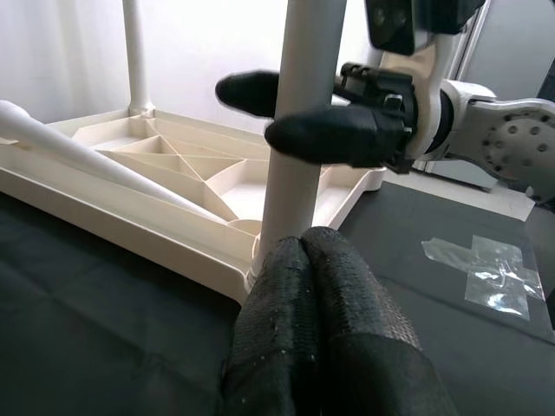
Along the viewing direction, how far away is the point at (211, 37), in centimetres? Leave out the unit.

85.4

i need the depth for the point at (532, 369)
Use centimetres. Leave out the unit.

28.3

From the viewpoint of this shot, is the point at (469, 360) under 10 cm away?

No

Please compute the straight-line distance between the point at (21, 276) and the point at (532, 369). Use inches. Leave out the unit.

16.9

